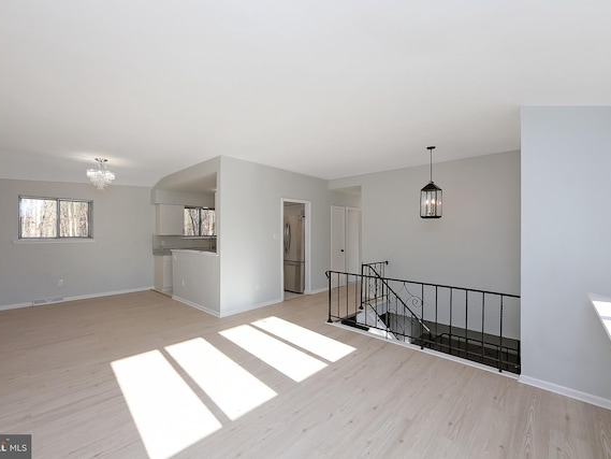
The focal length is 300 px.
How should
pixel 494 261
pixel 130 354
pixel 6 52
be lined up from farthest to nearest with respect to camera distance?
pixel 494 261
pixel 130 354
pixel 6 52

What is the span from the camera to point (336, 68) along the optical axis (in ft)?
7.04

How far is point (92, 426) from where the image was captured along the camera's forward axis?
2.10 meters

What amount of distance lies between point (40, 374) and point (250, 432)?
7.70ft

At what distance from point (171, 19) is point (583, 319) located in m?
3.74

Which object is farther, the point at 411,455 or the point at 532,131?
the point at 532,131

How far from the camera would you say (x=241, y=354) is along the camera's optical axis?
10.9 feet

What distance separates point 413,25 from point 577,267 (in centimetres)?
241

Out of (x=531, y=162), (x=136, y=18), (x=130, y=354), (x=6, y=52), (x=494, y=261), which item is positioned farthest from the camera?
(x=494, y=261)

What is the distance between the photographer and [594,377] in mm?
2484

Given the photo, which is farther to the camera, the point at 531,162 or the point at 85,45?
the point at 531,162

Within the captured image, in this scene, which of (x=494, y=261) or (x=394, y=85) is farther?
(x=494, y=261)

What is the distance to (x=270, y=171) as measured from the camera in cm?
554

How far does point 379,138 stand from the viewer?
12.5ft

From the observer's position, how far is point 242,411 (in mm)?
2297

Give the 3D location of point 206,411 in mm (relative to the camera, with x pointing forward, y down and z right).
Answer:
(2290, 1413, -772)

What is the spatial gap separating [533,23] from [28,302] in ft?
25.8

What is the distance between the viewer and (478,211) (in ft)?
15.9

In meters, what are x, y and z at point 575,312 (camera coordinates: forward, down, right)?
(2.56, 0.70, 2.30)

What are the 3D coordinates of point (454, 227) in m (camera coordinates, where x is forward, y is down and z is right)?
(5.07, -0.04, 2.53)

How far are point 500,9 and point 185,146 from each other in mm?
3815

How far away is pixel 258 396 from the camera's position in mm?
2501

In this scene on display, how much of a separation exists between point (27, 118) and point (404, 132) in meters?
4.17
